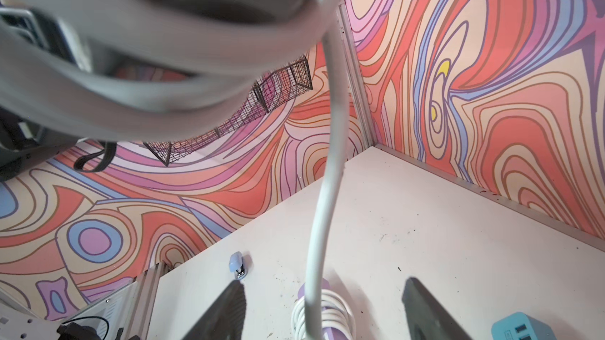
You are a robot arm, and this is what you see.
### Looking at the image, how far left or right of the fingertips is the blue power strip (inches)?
Just about 8.4 in right.

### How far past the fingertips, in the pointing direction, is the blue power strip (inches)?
3.5 in.

